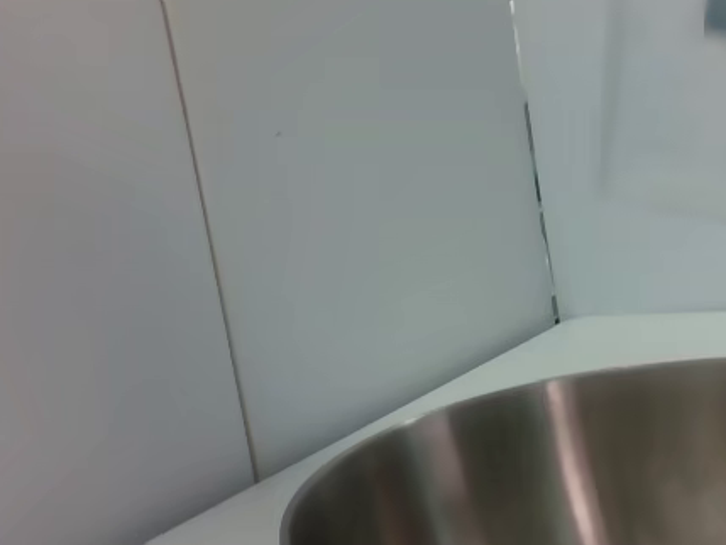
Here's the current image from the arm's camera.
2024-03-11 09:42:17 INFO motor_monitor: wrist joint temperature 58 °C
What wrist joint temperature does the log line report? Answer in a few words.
58 °C
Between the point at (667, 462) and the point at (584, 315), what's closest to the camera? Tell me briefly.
The point at (667, 462), by the look of it.
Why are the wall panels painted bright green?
The wall panels are not bright green; they are a pale whitish grey.
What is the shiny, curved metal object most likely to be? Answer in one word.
Bowl
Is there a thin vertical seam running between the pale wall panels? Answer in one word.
Yes
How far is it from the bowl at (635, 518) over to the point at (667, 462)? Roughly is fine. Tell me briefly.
It comes to 24 mm.
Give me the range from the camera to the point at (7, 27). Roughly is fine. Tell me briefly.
Estimated at 516 mm.
